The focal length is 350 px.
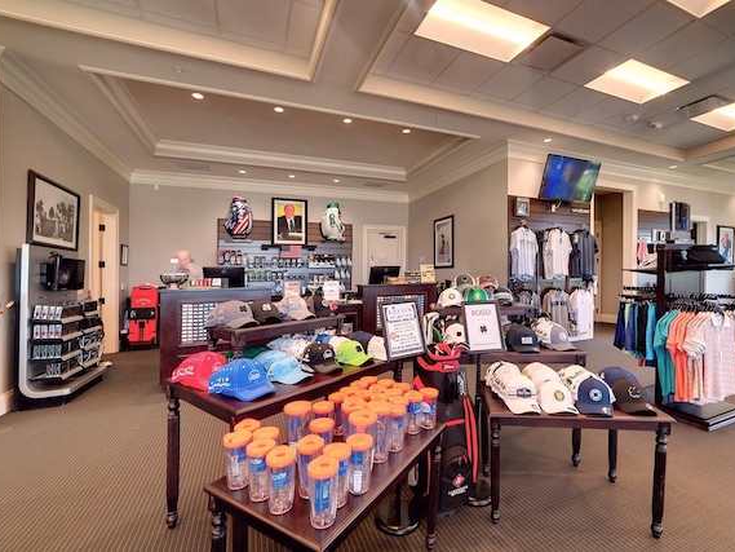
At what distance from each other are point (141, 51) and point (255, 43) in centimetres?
95

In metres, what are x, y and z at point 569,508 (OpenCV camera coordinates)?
(1.09, 1.26, 1.86)

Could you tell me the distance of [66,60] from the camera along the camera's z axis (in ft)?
10.4

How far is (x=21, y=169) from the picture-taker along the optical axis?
339 centimetres

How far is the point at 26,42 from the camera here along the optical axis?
9.63 feet

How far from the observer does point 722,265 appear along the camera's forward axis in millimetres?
3191

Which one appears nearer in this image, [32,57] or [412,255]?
[32,57]

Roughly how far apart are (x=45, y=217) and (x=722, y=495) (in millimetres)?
5994

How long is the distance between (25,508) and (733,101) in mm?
7603

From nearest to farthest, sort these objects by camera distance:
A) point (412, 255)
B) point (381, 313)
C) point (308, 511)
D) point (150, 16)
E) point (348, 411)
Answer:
point (308, 511), point (348, 411), point (381, 313), point (150, 16), point (412, 255)

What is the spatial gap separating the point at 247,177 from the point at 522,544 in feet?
22.0

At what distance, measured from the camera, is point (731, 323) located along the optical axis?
2644 millimetres

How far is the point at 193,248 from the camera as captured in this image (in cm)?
667

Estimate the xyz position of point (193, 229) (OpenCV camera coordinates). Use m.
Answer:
(-3.27, -0.87, 6.66)

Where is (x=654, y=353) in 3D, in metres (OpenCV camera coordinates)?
(2.51, 0.68, 2.97)

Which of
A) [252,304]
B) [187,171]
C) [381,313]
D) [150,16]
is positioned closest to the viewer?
[381,313]

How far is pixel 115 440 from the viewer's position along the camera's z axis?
273cm

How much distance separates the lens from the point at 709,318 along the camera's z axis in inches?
100

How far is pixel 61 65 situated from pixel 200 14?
1.51m

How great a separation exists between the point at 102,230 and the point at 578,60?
677cm

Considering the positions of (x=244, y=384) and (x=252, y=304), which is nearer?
(x=244, y=384)

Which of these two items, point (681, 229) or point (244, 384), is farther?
point (681, 229)

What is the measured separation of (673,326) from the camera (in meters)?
2.69
